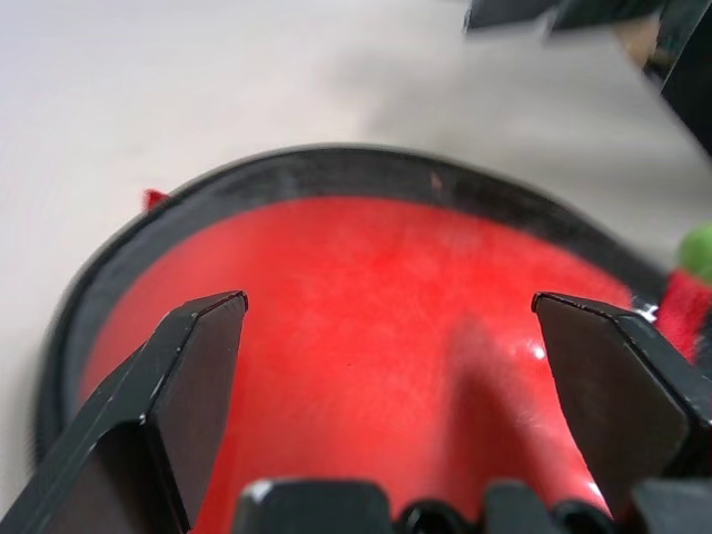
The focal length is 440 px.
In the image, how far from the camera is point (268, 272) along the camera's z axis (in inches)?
5.55

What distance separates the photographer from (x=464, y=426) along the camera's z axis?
0.11 m

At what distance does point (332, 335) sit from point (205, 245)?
0.05 metres

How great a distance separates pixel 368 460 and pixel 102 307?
0.266 feet

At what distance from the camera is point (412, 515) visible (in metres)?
0.07

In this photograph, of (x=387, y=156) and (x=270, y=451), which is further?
(x=387, y=156)

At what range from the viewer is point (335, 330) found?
127 millimetres

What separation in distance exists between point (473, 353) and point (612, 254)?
0.09 meters

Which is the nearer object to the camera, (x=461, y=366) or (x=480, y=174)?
(x=461, y=366)

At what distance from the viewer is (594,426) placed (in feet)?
0.26

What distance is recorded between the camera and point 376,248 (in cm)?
15.4

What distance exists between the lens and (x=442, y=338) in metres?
0.13

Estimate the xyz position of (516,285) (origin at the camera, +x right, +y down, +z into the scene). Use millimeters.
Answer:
(56, 6, 151)

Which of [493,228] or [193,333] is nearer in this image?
[193,333]

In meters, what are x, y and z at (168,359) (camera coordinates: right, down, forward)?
(-0.028, 0.014, 0.066)

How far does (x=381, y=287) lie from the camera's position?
5.57 inches

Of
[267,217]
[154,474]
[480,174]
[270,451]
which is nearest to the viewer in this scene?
[154,474]

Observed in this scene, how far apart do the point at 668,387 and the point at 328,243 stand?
0.359 ft

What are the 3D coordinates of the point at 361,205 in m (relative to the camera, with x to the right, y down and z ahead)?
(0.002, -0.024, 0.170)

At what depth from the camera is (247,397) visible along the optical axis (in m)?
0.11

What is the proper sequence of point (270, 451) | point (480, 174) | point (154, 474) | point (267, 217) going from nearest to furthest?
point (154, 474) < point (270, 451) < point (267, 217) < point (480, 174)

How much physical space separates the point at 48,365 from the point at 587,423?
0.386 feet

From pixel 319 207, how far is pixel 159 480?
118mm
